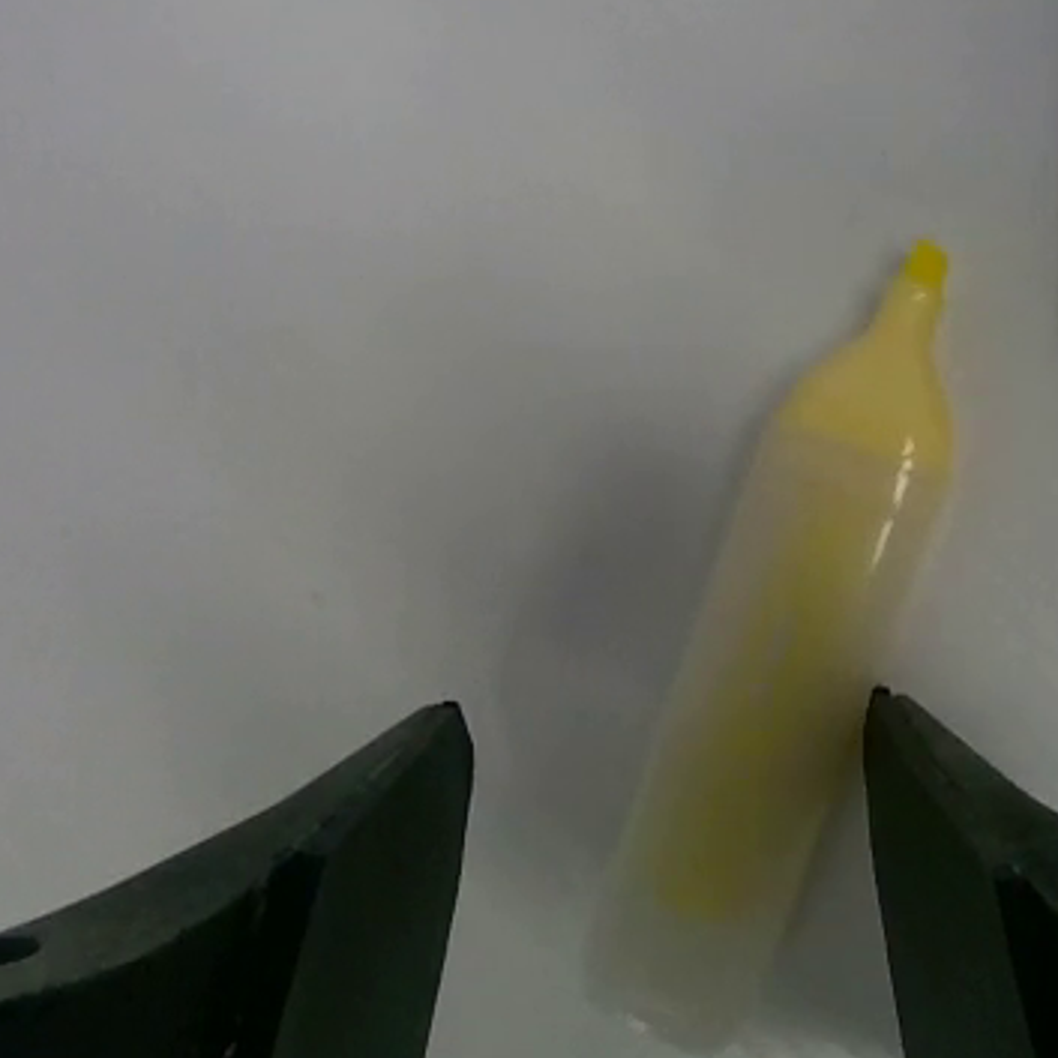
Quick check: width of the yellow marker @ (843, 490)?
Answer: Probably around 2.2 cm.
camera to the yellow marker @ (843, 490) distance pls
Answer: Depth: 14.1 cm.
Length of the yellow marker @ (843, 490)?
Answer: About 10.7 cm.
